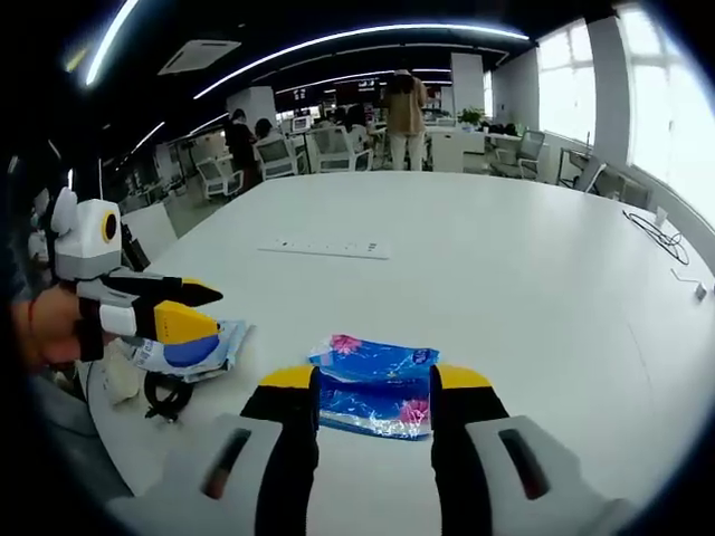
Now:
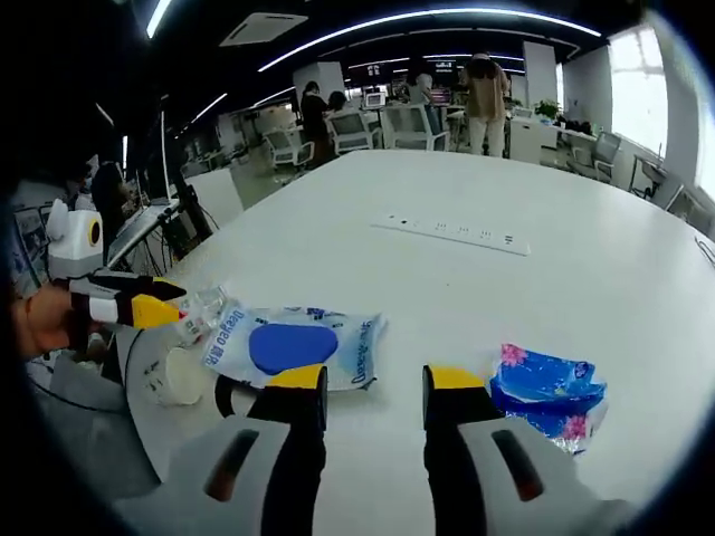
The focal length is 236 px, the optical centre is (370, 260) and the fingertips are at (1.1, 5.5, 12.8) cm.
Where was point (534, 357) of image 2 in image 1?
[368, 346]
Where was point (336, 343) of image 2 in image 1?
[217, 342]
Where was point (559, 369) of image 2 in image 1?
[393, 355]
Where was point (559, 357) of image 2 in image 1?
[397, 346]
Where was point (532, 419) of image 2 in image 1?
[359, 399]
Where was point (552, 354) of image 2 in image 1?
[390, 343]
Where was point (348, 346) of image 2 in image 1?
[223, 345]
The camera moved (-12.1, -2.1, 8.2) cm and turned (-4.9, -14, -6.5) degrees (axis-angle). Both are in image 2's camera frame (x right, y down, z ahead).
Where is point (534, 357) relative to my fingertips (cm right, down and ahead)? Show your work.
Match in image 1: (368, 346)
Lens distortion: too large to triangulate
Depth by eye ≈ 19.0 cm
Right of the camera ≈ 17.5 cm
Down from the camera ≈ 10.4 cm
Offset = (right, down, depth) - fingertips = (17.5, 10.4, 19.0) - (1.1, 5.5, 12.8) = (16.4, 4.9, 6.2) cm
Is that point where the fingertips would close? no
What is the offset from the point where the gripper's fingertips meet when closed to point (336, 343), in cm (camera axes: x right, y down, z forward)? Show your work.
Match in image 1: (217, 342)
Lens distortion: too large to triangulate
Depth by eye ≈ 24.7 cm
Right of the camera ≈ -3.7 cm
Down from the camera ≈ 9.1 cm
Offset = (right, down, depth) - fingertips = (-3.7, 9.1, 24.7) - (1.1, 5.5, 12.8) = (-4.8, 3.6, 11.9) cm
Is that point where the fingertips would close? no
